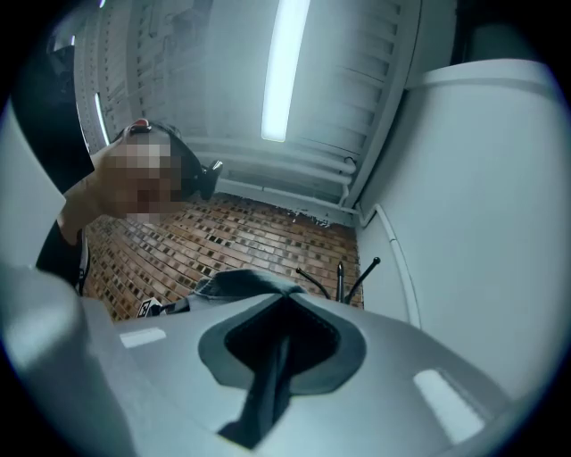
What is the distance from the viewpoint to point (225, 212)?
45.29 inches

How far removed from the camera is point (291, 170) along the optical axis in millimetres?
1201

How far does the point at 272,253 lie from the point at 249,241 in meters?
0.202

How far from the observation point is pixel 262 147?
110.7 cm

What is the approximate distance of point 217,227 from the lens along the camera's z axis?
102.7 centimetres

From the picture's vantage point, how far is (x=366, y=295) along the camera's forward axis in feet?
2.513

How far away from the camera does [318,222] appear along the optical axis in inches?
48.92

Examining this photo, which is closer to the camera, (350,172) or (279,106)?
(279,106)

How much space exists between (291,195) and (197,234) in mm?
868

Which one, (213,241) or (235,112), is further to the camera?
(235,112)

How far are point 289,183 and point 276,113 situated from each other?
884 mm

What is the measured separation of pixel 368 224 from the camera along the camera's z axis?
104.0cm

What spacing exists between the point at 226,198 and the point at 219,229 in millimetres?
430

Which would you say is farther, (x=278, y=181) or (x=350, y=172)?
(x=278, y=181)

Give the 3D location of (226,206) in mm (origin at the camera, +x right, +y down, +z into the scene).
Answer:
(-586, -196, 1212)

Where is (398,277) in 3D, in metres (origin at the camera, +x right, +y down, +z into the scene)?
(0.560, 0.253, 0.548)

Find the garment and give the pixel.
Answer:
(268, 376)

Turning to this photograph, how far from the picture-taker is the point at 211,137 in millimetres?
1152
